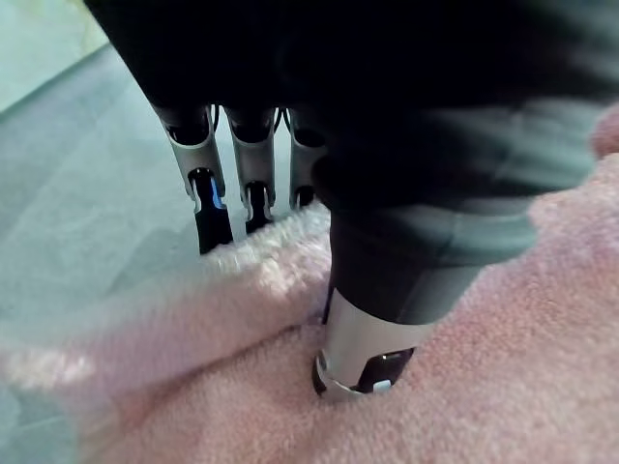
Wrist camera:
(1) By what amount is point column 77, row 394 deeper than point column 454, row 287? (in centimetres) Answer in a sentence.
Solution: The difference in camera distance, point column 77, row 394 minus point column 454, row 287, is 4.0 cm.
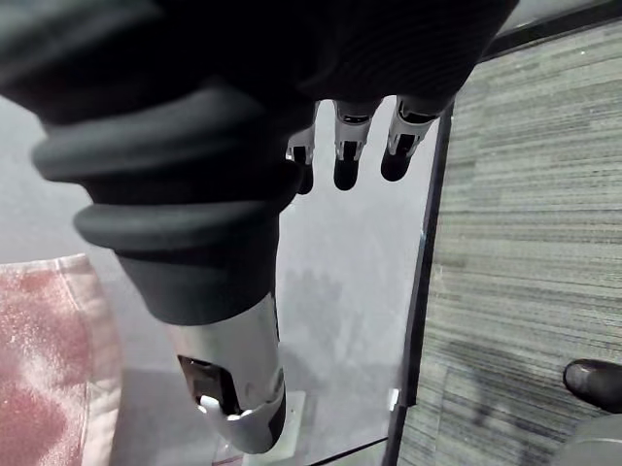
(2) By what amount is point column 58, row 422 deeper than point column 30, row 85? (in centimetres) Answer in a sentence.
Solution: The difference in camera distance, point column 58, row 422 minus point column 30, row 85, is 18.1 cm.
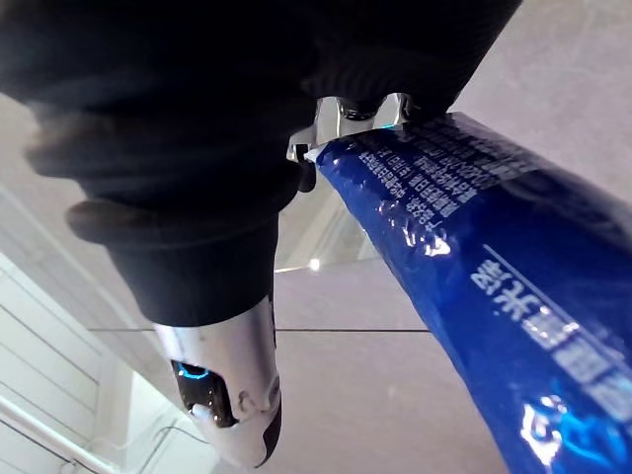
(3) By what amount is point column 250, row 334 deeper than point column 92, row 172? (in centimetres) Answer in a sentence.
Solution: The difference in camera distance, point column 250, row 334 minus point column 92, row 172, is 2.5 cm.
